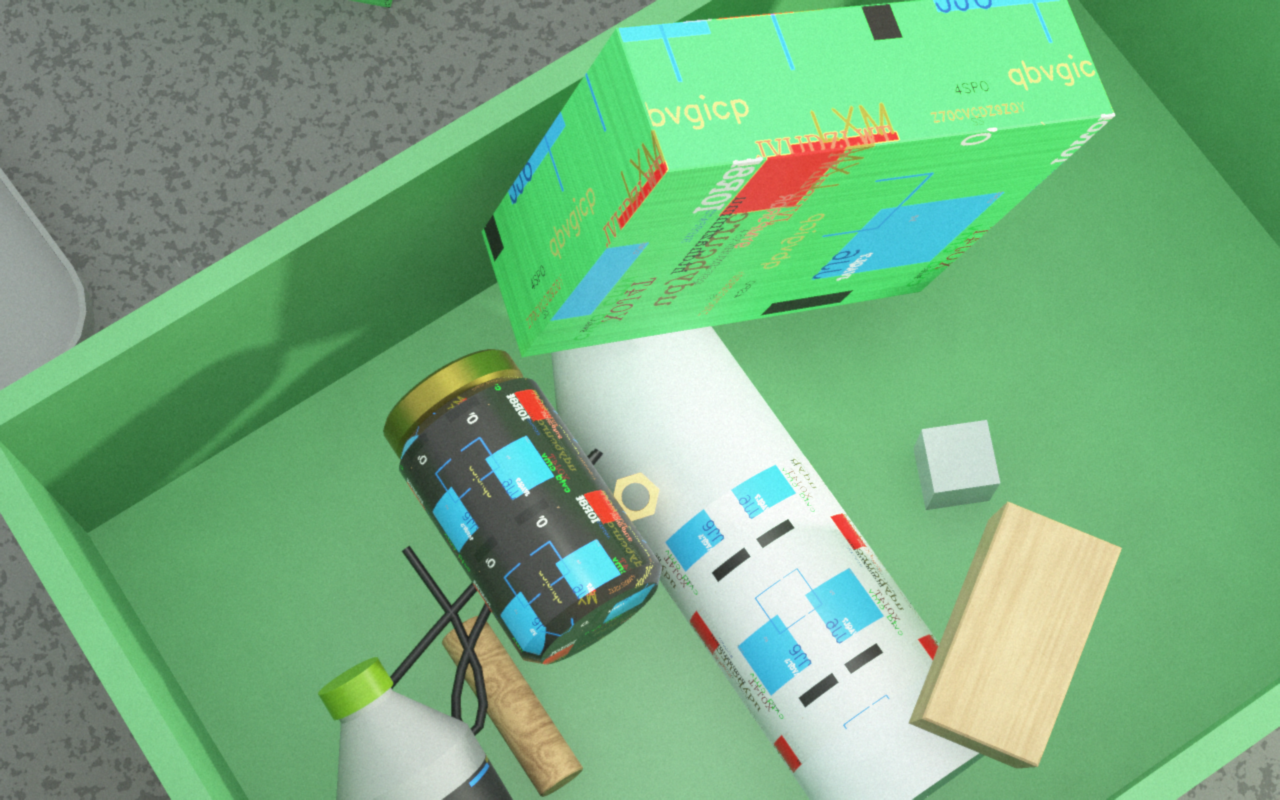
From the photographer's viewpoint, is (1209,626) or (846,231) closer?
(846,231)

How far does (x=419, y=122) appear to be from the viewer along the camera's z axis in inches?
43.80

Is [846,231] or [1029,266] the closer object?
[846,231]

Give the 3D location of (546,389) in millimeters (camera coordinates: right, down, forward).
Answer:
(-46, -5, 1065)

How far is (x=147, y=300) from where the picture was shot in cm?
108.1

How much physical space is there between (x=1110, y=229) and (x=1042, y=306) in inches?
2.19

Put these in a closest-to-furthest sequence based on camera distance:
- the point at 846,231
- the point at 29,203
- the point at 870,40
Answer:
1. the point at 870,40
2. the point at 846,231
3. the point at 29,203

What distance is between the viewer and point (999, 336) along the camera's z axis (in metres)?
1.075

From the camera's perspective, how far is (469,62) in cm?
112.3

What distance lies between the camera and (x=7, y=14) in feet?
3.709

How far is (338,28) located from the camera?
112.9cm

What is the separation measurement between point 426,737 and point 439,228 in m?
0.230

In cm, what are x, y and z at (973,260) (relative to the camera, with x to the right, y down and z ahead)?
(16.8, -7.0, 108.8)

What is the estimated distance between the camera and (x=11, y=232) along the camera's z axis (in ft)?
3.573

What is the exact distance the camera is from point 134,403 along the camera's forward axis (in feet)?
3.098

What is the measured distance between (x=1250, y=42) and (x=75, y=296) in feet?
1.912

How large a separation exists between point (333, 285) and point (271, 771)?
23.1cm
